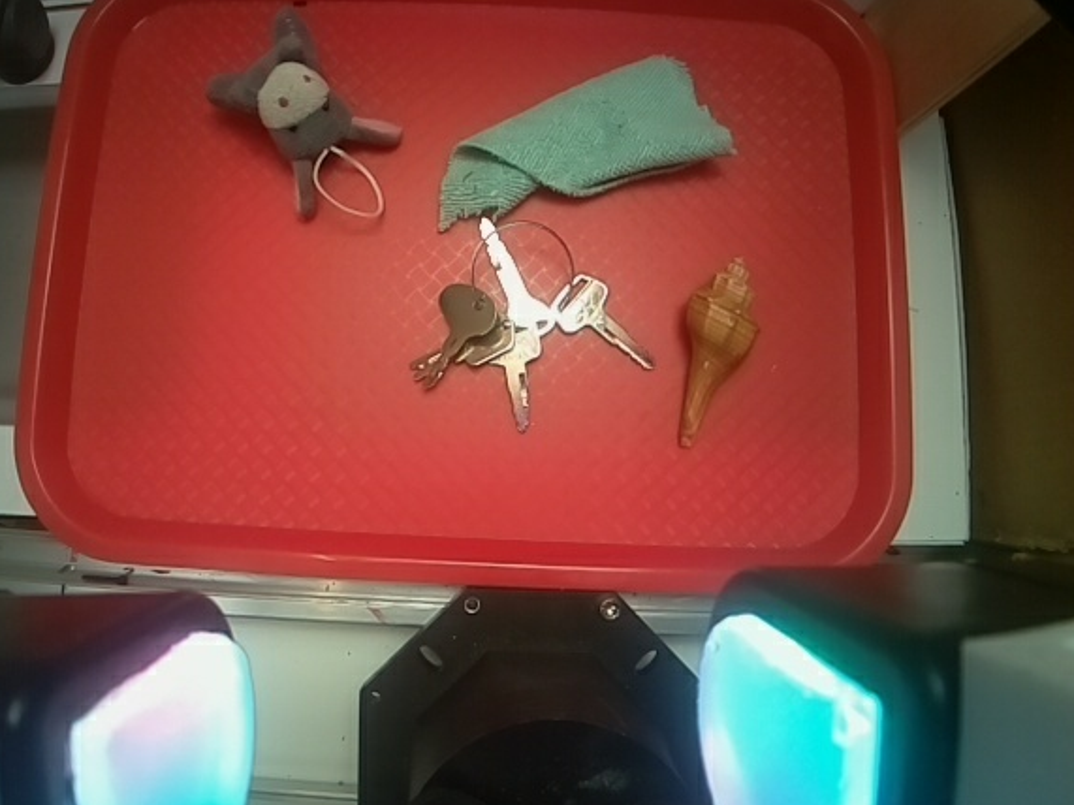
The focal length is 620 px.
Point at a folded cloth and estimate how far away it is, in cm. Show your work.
Location: (591, 138)
Edges: (442, 182), (699, 103)
Apparent span = sqrt((699 - 442)**2 + (182 - 103)**2) = 269 px
True span ~ 13.3 cm
Distance = focal length * true span / apparent span = 620 * 13.3 / 269 = 30.7 cm
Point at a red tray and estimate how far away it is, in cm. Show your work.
Location: (226, 448)
Edges: (39, 249), (903, 289)
Apparent span = sqrt((903 - 39)**2 + (289 - 249)**2) = 865 px
True span ~ 42.4 cm
Distance = focal length * true span / apparent span = 620 * 42.4 / 865 = 30.4 cm
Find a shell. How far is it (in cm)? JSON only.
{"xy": [713, 350], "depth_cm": 28.7}
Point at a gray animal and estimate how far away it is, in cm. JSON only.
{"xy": [301, 108], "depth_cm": 26.9}
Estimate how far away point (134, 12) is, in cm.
31.2
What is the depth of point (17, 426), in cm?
29.0
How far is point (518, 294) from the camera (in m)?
0.300
